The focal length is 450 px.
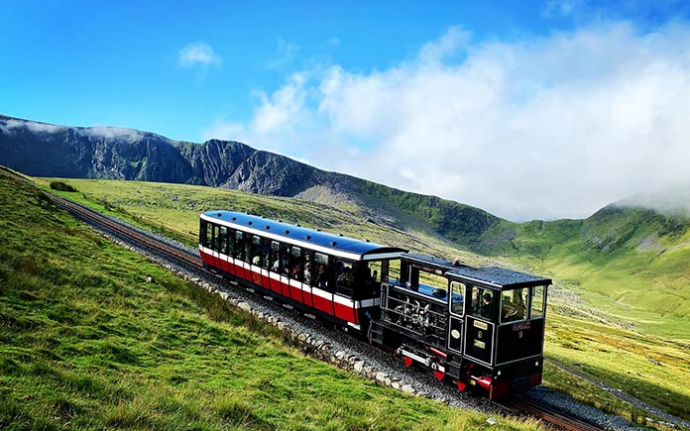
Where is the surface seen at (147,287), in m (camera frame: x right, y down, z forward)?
(-9.71, 3.56, 22.80)

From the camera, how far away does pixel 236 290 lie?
103 ft

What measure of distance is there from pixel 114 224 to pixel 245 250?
84.4 ft

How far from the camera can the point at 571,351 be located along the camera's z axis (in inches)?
1890

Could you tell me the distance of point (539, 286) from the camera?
18.3m

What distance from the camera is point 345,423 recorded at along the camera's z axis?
11528 millimetres

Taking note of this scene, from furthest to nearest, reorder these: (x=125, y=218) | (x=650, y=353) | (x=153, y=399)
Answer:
(x=650, y=353) > (x=125, y=218) > (x=153, y=399)

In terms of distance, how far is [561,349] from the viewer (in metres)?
47.3

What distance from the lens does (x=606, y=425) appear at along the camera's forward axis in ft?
55.4

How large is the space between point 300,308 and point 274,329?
11.1 feet

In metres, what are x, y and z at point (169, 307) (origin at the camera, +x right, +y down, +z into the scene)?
(-7.73, 4.06, 20.41)

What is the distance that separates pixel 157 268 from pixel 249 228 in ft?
20.9

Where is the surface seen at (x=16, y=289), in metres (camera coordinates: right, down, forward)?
(-11.02, 2.49, 15.74)

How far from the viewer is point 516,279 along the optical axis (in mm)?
17830

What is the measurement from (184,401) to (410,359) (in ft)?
40.5

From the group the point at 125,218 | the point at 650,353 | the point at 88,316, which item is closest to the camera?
the point at 88,316

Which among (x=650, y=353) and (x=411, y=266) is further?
(x=650, y=353)

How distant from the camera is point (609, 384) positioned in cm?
3394

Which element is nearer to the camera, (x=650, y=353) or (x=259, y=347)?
(x=259, y=347)

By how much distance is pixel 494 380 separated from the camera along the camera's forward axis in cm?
1722

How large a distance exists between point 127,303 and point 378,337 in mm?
11200

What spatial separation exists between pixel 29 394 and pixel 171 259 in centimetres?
3040

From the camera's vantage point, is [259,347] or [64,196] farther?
[64,196]
